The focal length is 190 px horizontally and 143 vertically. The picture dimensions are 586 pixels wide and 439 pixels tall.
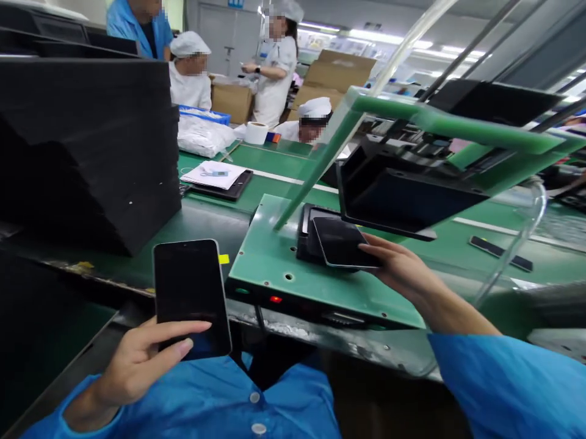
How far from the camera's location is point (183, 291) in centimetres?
18.9

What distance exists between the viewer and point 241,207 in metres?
0.580

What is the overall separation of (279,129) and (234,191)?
1091 mm

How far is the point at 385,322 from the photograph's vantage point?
361mm

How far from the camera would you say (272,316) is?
364mm

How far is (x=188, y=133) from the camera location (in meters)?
0.683

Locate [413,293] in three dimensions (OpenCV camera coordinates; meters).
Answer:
(0.148, 0.127, 0.299)

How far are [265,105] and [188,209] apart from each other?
6.315ft

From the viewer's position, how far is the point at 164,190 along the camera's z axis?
13.52 inches

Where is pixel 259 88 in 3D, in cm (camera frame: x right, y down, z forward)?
(-31.3, -160.3, 174.0)

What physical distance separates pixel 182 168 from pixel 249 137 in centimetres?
55.7

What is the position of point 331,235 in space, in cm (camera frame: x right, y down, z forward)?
(6.5, 4.0, 38.6)

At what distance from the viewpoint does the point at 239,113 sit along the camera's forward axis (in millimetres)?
1656

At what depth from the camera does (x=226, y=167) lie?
0.692 m

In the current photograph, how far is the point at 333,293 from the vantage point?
0.326 metres

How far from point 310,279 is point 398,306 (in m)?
0.141

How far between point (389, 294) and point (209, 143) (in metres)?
0.807

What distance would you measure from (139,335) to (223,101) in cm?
206.3
